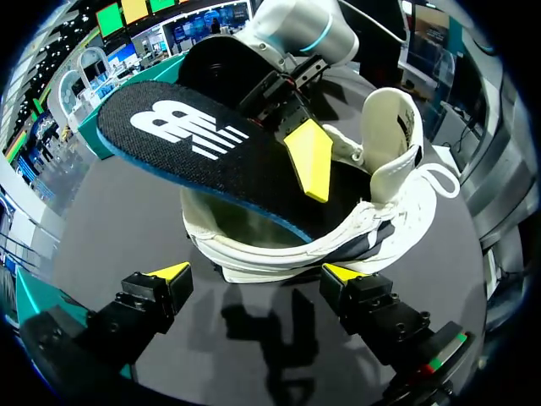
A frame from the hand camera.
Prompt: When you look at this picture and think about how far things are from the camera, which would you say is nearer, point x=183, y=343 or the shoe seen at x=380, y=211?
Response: The shoe seen at x=380, y=211 is closest.

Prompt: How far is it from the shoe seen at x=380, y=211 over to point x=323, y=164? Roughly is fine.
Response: About 6 cm.

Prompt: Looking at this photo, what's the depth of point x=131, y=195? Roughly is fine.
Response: Depth: 27 cm.

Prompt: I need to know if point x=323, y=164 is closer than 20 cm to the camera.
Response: Yes

